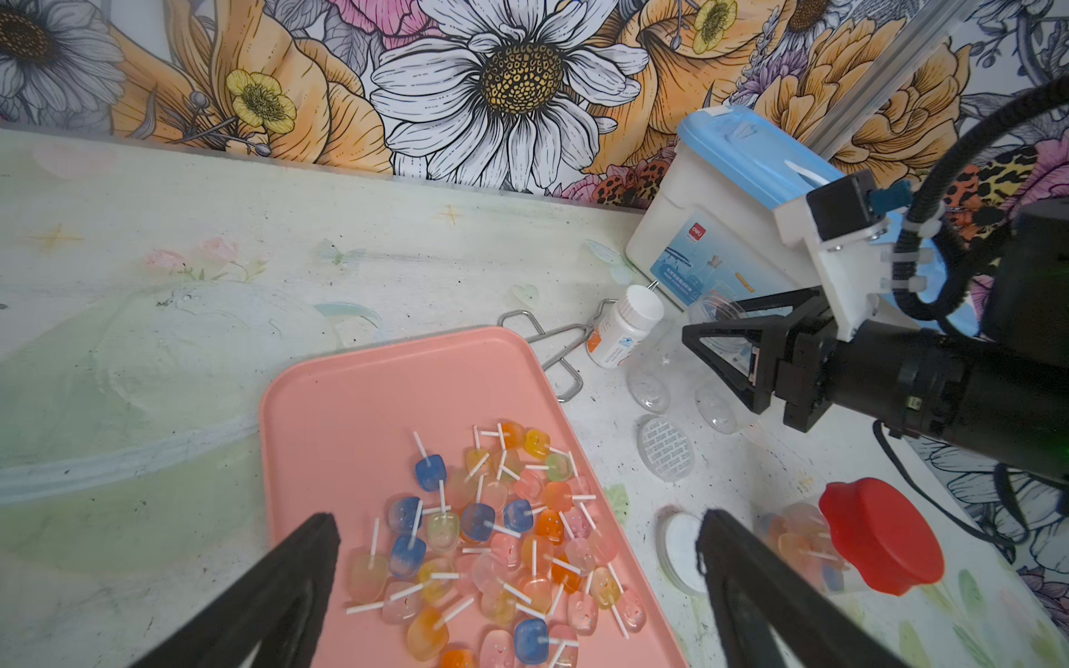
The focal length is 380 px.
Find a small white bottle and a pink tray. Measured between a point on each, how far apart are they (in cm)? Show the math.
Small white bottle: at (625, 325), depth ≈ 36.0 cm
Pink tray: at (343, 409), depth ≈ 28.2 cm
Gap in the image plane ≈ 24.0 cm
Depth gap = 36.0 − 28.2 = 7.8 cm
Distance = √(gap in the image plane² + depth gap²) = √(24.0² + 7.8²) = 25.2 cm
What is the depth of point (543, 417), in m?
0.338
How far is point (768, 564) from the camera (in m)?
0.077
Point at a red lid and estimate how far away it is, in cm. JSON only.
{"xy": [881, 532], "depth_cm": 25.8}
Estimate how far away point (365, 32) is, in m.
0.385
